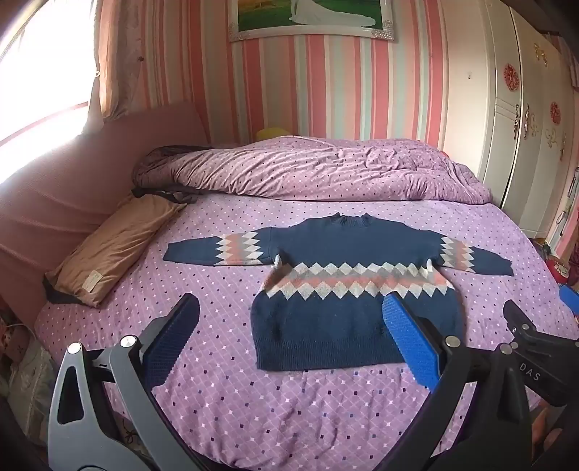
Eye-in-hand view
Are the camera and the bed near 223,409 less than 50 cm apart? Yes or no? Answer: Yes
what depth is the spot at 220,130 at
Tell me briefly. Answer: Maybe 181.5 cm.
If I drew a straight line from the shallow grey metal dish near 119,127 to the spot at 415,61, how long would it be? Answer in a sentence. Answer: I don't see the shallow grey metal dish anywhere in the frame.
